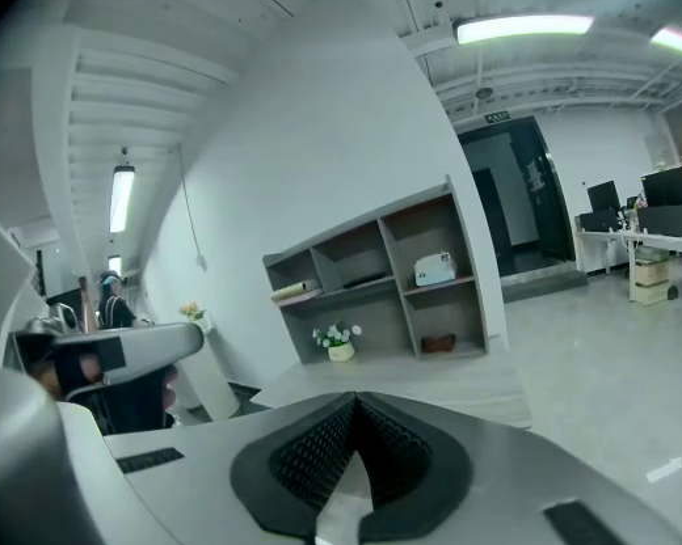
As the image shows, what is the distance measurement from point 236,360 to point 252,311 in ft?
2.194

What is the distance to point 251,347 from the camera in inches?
53.59

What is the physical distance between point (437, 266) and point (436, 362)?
0.333m

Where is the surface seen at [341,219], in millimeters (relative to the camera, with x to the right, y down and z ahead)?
(1, -223, 820)

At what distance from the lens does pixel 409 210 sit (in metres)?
0.626

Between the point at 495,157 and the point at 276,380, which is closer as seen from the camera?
the point at 276,380

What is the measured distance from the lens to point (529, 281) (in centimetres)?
218.2

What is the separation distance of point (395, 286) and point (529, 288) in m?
2.883

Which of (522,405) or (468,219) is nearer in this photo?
(522,405)

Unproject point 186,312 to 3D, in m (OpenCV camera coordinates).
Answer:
(-1.513, 0.355, 1.670)

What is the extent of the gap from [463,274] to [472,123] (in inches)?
115.98

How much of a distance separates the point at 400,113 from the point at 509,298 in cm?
294.3

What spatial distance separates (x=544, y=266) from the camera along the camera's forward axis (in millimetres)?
2199

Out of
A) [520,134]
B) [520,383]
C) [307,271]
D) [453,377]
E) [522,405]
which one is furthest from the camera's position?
[520,134]

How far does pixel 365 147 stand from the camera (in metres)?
0.719

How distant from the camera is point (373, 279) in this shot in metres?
0.690

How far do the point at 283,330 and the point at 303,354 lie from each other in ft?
0.743

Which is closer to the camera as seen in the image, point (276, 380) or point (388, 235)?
point (388, 235)

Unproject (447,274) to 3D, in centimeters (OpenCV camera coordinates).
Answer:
(33.8, 0.2, 57.3)

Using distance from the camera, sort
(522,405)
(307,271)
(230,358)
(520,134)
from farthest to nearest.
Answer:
(520,134), (230,358), (307,271), (522,405)

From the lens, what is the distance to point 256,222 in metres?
1.074

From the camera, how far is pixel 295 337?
964mm

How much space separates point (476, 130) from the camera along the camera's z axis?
228.7 cm
